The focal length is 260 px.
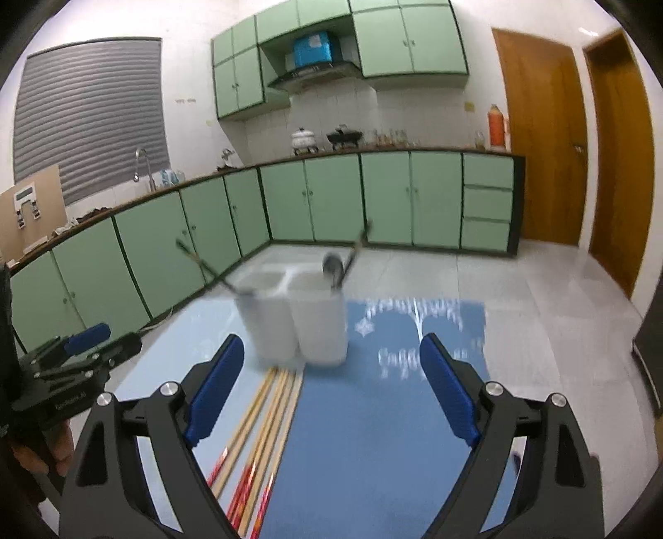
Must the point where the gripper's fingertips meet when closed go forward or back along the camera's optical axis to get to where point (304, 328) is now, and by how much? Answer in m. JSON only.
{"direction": "forward", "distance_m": 0.189}

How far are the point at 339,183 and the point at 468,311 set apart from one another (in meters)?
1.645

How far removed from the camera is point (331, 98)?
2021 mm

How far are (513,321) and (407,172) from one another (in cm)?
117.8

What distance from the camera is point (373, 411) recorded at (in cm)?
26.6

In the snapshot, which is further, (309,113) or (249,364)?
(309,113)

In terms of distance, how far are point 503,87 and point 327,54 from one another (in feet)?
5.057

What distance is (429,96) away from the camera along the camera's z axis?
5.549ft

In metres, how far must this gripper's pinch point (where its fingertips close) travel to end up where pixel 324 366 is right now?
0.234

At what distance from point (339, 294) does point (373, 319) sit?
15.4 centimetres

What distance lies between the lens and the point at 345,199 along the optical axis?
1.911 meters

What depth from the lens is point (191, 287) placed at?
155.8 cm

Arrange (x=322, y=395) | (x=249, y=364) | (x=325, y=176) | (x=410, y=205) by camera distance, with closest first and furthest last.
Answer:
(x=322, y=395) < (x=249, y=364) < (x=410, y=205) < (x=325, y=176)

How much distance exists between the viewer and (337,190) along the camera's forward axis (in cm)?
190.7

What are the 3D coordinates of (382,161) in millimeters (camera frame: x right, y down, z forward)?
(352, -776, 1656)

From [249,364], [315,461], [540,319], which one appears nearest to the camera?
[315,461]

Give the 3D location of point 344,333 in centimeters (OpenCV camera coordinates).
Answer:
(1.7, 8.2, 33.2)

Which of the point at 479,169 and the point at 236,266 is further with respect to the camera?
the point at 236,266

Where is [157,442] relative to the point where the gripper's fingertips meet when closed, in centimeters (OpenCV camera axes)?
(-4.8, 0.9, -8.5)

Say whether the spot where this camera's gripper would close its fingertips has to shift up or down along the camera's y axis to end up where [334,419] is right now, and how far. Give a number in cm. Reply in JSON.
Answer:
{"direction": "down", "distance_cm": 13.7}

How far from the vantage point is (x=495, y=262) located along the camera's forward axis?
5.148 feet

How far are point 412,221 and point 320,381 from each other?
5.436 ft

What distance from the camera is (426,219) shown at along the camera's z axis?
1.723 meters

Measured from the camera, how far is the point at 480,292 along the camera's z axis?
1.289 meters

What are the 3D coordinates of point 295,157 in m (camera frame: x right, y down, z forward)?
(-0.298, -0.923, 1.908)

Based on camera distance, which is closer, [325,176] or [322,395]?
[322,395]

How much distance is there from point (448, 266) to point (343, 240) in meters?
0.880
